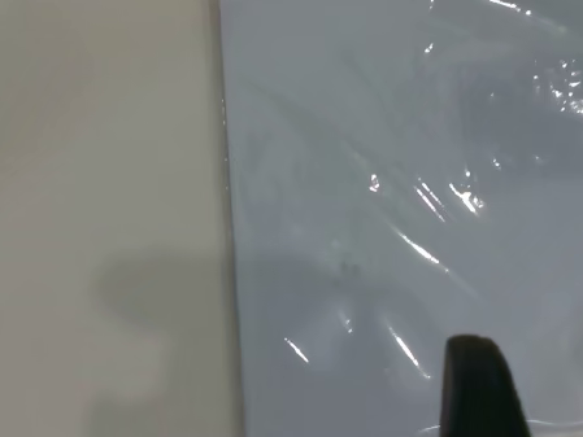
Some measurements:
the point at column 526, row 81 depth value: 37.3 centimetres
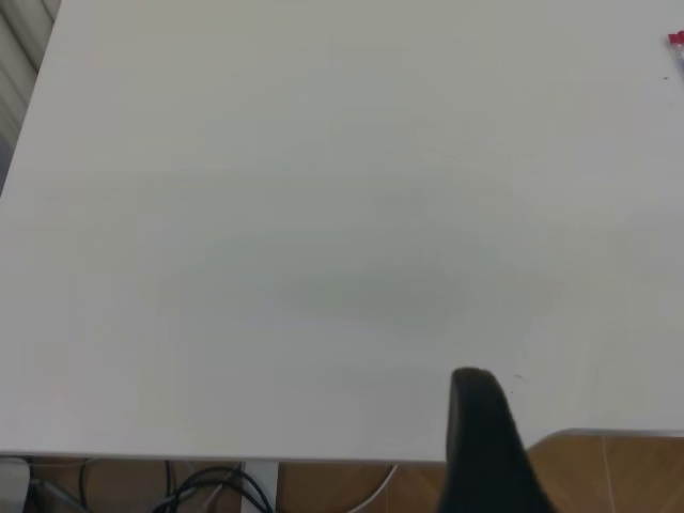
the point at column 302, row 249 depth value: 49.3 centimetres
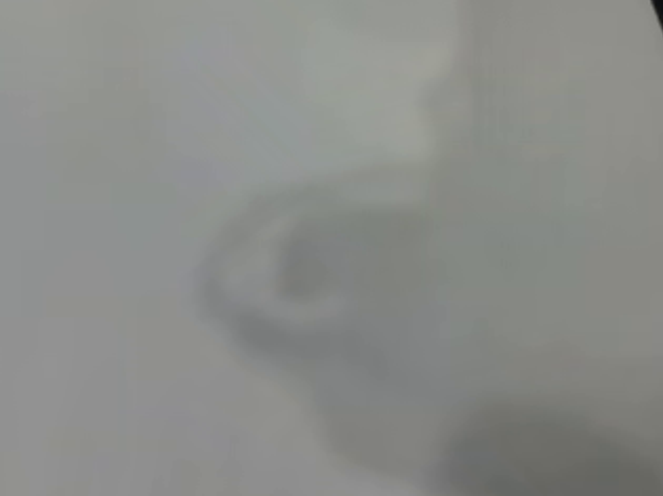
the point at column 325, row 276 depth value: 29.4 centimetres
